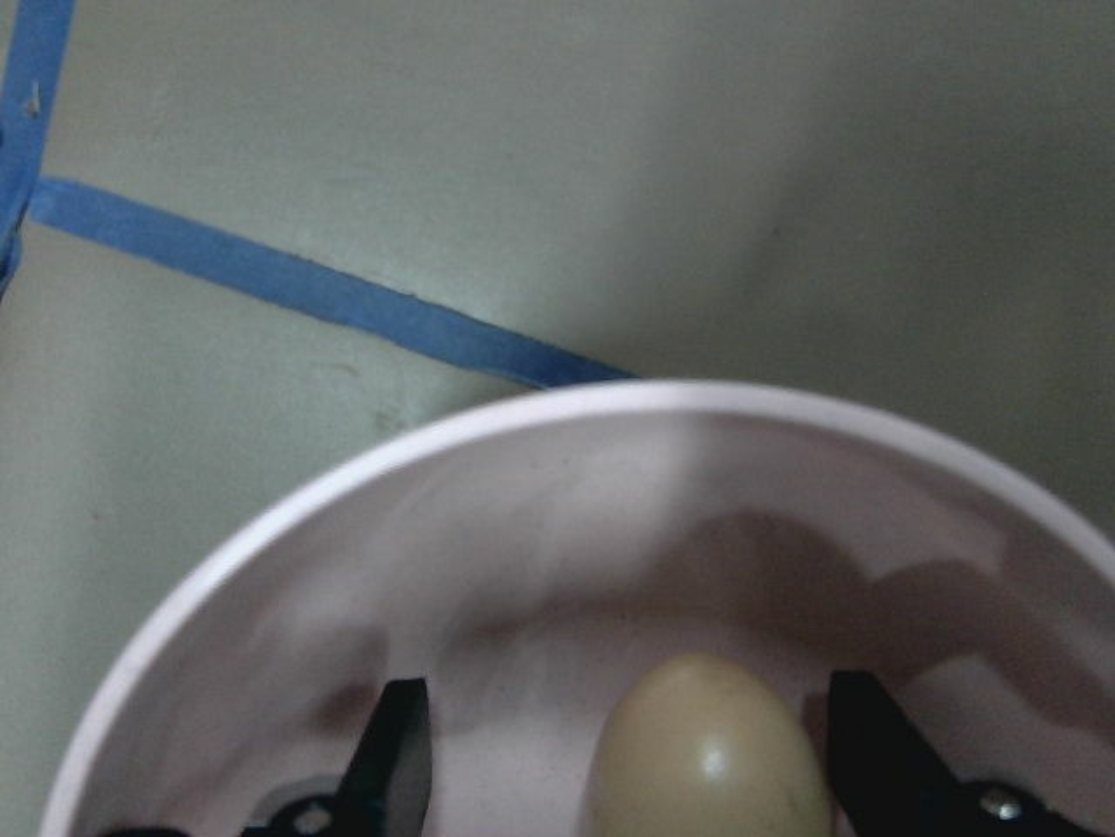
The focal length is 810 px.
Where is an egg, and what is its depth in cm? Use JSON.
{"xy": [706, 754], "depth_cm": 12.9}
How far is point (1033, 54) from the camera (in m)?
0.146
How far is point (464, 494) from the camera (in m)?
0.145
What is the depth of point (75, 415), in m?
0.159
